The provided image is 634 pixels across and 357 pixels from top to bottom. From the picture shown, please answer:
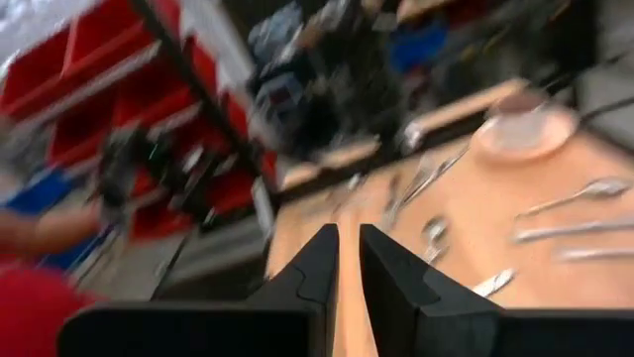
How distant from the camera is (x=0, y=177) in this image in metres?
2.88

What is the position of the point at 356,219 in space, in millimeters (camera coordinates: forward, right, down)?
(738, 89, 90)

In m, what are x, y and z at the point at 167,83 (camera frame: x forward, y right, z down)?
(1.773, -0.829, -0.536)

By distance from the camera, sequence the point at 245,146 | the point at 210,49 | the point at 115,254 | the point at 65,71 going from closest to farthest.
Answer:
the point at 245,146 → the point at 65,71 → the point at 210,49 → the point at 115,254

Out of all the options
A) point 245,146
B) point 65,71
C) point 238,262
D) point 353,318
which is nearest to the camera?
point 353,318

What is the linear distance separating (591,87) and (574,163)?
206.1 cm

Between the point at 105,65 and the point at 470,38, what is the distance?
2550 mm

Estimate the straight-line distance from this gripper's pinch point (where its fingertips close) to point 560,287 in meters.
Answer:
0.47

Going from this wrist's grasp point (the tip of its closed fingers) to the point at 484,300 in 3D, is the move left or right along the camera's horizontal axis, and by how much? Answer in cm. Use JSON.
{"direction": "right", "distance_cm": 2.1}

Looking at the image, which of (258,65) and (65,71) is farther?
(258,65)

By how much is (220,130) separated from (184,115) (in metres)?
1.12

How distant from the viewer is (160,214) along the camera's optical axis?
2.16 meters

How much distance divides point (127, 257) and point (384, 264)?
3806mm

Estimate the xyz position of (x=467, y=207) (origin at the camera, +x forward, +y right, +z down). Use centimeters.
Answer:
(61.5, 28.8, 5.3)

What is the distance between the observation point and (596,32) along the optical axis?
2.14 meters

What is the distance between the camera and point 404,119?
81.4cm

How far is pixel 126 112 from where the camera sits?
70.16 inches

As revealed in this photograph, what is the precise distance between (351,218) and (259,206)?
271 millimetres

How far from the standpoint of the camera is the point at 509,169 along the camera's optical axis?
643 millimetres

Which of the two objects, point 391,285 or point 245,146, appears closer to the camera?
point 391,285

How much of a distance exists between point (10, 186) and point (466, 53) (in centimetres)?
411.1

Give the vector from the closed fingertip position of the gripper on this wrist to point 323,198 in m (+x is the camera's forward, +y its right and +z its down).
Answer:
(0.756, 0.006, 0.031)

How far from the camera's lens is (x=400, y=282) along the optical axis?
6.8 cm

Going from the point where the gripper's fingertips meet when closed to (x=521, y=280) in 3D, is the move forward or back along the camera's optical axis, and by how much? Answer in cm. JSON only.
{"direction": "forward", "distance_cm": 35.1}

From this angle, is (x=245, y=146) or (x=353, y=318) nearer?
(x=353, y=318)

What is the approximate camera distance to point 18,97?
1.81m

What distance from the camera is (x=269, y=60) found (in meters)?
2.88
